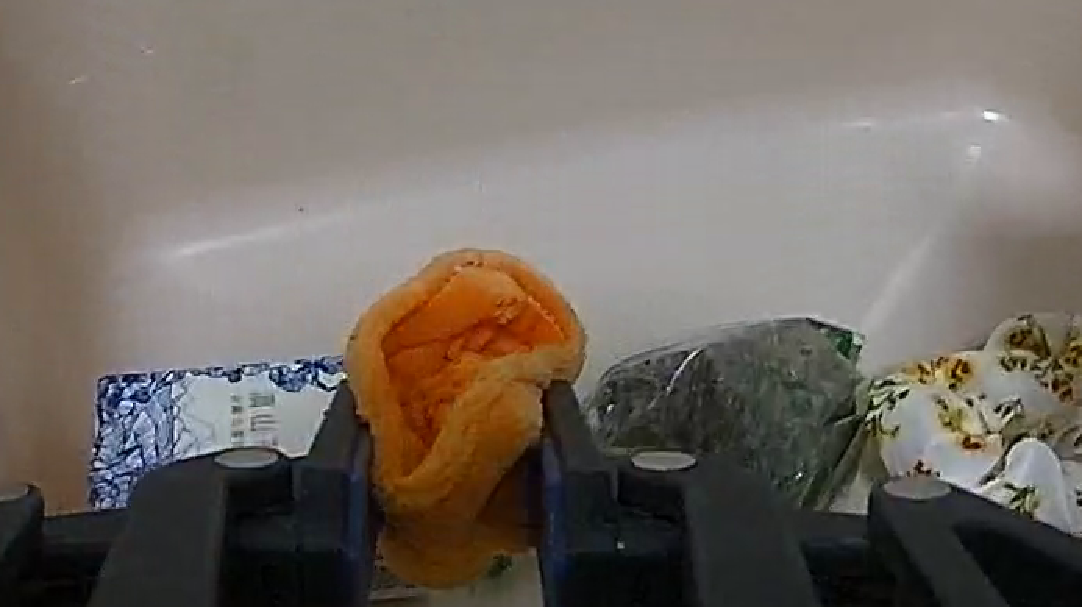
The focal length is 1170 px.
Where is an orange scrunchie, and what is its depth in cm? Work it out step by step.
Position in the image: (456, 359)
Edge pixels: (395, 575), (497, 252)
Apparent size = sqrt((497 - 395)^2 + (575 - 252)^2) = 339 px
Actual size ≈ 4.2 cm
Distance = focal length * actual size / apparent size = 1170 * 4.2 / 339 = 14.5 cm
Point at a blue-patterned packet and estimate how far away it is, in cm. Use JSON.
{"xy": [206, 406], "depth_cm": 21.8}
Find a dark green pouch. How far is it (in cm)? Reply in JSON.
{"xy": [729, 384], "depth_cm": 22.0}
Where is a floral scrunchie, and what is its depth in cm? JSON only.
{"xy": [1026, 397], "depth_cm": 22.0}
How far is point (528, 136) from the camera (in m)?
0.291
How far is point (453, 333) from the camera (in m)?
0.141
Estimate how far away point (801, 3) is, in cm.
28.7
